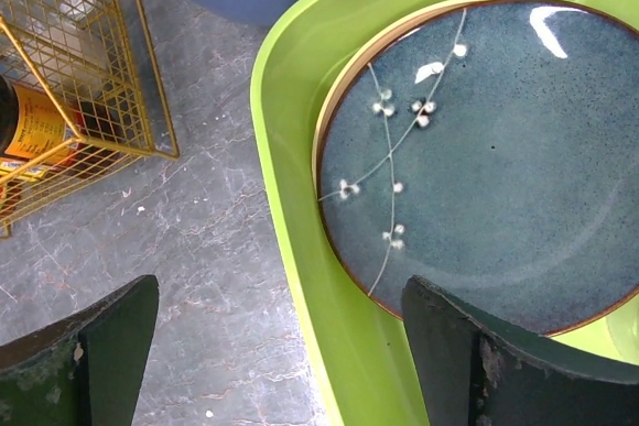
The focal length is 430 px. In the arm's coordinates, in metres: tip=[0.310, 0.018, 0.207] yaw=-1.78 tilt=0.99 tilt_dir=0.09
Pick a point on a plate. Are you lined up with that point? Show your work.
Plate: at (498, 100)
Where the gripper would land if lowered straight down: (374, 266)
Error right in the image ≈ 0.081 m
Error up in the image ≈ 0.106 m
Image right, in the arm's axes = (cos(yaw), sin(yaw)) = (cos(-1.78), sin(-1.78)) = (-0.208, -0.978)
Image up, in the arm's axes = (-sin(yaw), cos(yaw)) = (0.978, -0.208)
Move = error right · image right + error up · image up = 0.081 · (-0.208, -0.978) + 0.106 · (0.978, -0.208) = (0.087, -0.101) m
New position = tip + move = (0.310, 0.018) + (0.087, -0.101) = (0.397, -0.083) m
Length of the move = √(0.087² + (-0.101)²) = 0.133 m
Lined up (within 0.02 m)? 0.133 ≥ 0.02, so no
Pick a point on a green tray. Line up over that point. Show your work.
Green tray: at (356, 342)
Where the gripper would land if lowered straight down: (374, 266)
Error right in the image ≈ -0.011 m
Error up in the image ≈ -0.051 m
Image right, in the arm's axes = (cos(yaw), sin(yaw)) = (cos(-1.78), sin(-1.78)) = (-0.208, -0.978)
Image up, in the arm's axes = (-sin(yaw), cos(yaw)) = (0.978, -0.208)
Move = error right · image right + error up · image up = -0.011 · (-0.208, -0.978) + (-0.051) · (0.978, -0.208) = (-0.048, 0.021) m
New position = tip + move = (0.310, 0.018) + (-0.048, 0.021) = (0.262, 0.039) m
Length of the move = √((-0.048)² + 0.021²) = 0.052 m
Lined up already (within 0.02 m)? 0.052 ≥ 0.02, so no
